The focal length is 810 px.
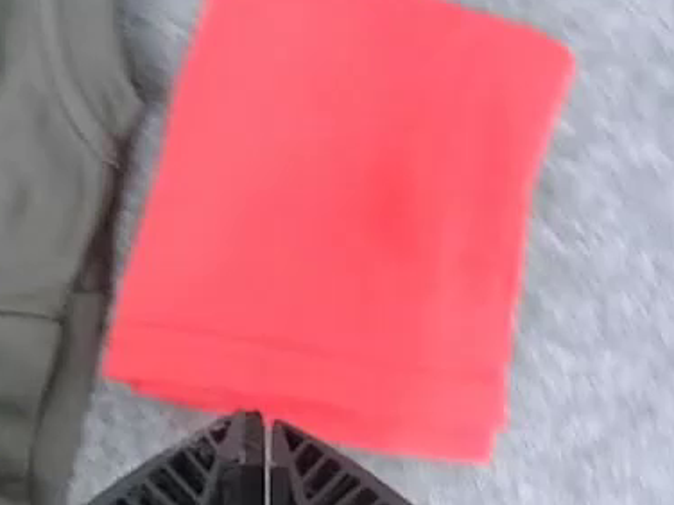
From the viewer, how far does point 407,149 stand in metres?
0.292

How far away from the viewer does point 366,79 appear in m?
0.289

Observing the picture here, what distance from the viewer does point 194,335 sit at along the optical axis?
10.16 inches

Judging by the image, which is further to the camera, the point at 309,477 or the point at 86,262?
the point at 86,262

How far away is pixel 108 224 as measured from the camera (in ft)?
0.917

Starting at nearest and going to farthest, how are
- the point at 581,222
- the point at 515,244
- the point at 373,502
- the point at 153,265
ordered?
1. the point at 373,502
2. the point at 153,265
3. the point at 515,244
4. the point at 581,222

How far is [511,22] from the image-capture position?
31.6 centimetres

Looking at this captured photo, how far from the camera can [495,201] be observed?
0.304 metres

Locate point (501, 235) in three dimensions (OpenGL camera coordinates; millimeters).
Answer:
(61, 6, -305)

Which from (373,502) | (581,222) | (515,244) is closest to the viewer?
(373,502)

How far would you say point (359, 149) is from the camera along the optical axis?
28.5cm

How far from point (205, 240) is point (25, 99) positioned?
7.0cm

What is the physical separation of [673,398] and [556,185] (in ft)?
0.359

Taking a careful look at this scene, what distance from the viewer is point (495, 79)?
0.308 m

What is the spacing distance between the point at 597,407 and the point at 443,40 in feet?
0.544

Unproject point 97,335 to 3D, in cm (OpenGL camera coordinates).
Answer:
(-8.2, -2.9, -27.5)

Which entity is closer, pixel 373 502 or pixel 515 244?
pixel 373 502

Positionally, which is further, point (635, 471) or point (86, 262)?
point (635, 471)

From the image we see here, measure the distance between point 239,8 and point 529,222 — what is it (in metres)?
0.145

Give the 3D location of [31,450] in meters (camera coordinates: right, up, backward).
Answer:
(-0.102, -0.066, -0.264)

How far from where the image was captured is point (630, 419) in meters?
0.349

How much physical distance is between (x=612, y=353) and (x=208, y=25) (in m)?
0.213

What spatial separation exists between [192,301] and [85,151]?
0.061 meters
